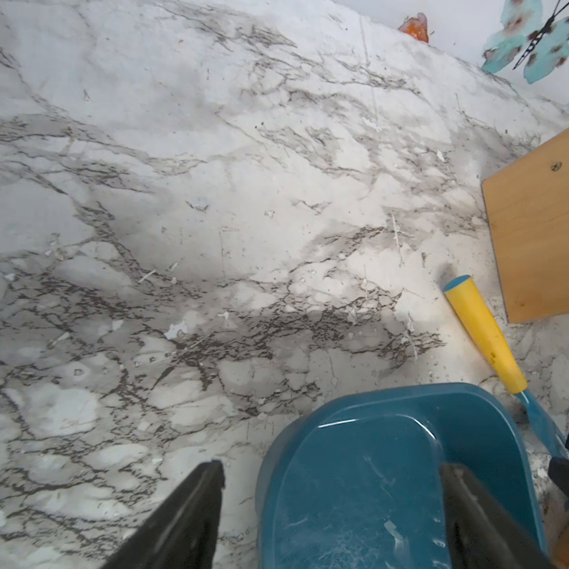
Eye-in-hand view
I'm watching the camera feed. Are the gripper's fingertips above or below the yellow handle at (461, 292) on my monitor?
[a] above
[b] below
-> b
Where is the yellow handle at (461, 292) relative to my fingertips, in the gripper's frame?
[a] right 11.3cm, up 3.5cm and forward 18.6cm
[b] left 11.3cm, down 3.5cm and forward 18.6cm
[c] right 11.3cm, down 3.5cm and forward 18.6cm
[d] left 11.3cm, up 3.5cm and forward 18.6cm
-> c
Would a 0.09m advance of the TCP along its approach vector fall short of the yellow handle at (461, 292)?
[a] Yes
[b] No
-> a
